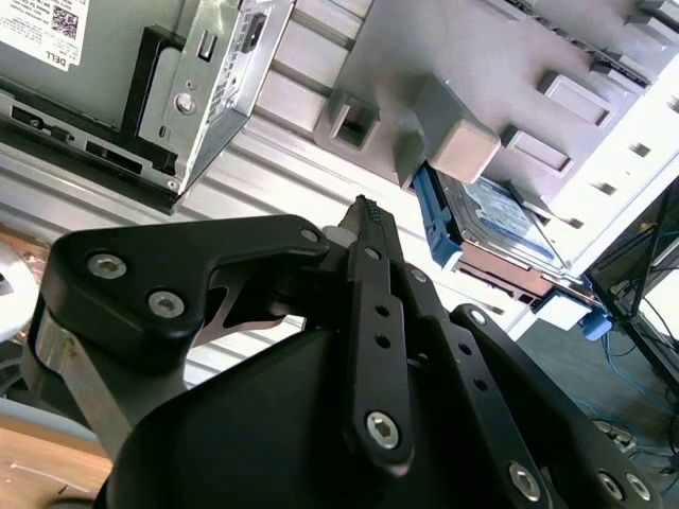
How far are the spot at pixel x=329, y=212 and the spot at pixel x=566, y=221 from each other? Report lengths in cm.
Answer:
22.3 cm.
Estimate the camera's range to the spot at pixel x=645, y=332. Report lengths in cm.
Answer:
107.5 cm.
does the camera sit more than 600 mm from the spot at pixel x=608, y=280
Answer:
Yes.
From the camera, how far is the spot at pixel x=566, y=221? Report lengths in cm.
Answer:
39.2 cm.
